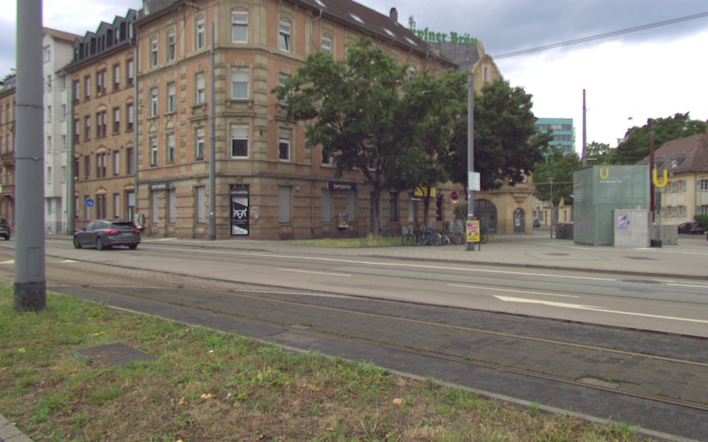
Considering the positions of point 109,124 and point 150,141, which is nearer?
point 150,141

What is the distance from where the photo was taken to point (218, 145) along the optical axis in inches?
1313

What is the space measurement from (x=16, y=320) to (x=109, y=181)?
38798 millimetres

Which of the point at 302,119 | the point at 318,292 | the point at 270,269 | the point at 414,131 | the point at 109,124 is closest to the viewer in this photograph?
the point at 318,292

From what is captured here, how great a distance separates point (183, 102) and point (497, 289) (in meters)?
29.5

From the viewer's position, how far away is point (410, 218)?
46135mm

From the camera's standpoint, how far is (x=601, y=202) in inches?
1090

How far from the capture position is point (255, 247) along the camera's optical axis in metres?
29.1

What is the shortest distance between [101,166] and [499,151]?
31.4m

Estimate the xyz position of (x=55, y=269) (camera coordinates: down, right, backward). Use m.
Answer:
(1.43, -9.02, -16.64)

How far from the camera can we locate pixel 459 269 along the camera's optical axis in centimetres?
1723

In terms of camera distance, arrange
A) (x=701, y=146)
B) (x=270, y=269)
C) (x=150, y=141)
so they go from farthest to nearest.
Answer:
1. (x=701, y=146)
2. (x=150, y=141)
3. (x=270, y=269)

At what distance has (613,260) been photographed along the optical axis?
18577 mm

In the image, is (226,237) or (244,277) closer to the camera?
(244,277)

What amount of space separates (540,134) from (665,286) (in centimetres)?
3176

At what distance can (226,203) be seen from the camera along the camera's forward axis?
33405 mm

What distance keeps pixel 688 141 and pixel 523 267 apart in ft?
232

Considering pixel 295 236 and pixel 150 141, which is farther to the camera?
pixel 150 141

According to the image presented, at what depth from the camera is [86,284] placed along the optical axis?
41.6 feet

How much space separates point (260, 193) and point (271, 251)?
27.0 feet

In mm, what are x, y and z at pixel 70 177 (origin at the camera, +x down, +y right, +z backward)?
(-3547, -23921, -46233)

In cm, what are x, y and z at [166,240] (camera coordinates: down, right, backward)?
(128, -1281, -3738)

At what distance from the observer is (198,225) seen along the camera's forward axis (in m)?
35.3
